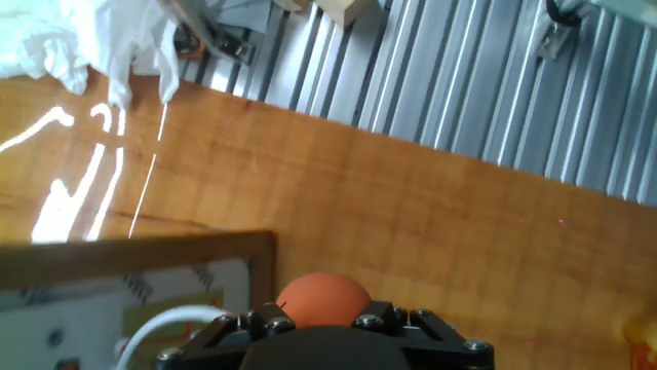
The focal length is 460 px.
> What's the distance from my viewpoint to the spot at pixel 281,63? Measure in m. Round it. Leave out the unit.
0.58
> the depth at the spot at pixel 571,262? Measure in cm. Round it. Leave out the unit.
56
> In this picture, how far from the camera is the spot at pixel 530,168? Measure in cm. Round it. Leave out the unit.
57
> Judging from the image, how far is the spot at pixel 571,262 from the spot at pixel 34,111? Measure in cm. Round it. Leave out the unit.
67
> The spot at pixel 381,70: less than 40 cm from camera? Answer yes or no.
No.
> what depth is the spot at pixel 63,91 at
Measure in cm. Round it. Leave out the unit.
56
